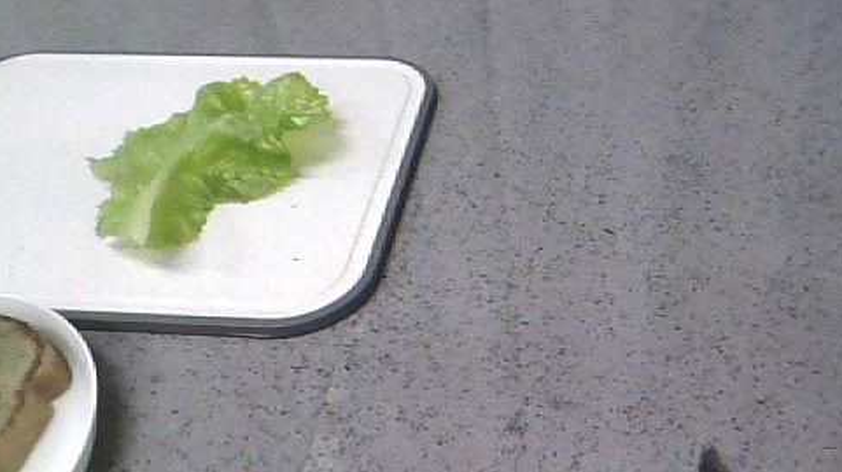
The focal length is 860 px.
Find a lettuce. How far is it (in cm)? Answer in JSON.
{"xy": [209, 159], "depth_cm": 47.1}
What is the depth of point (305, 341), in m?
0.400
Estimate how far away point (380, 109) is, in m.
0.524
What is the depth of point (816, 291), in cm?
40.6
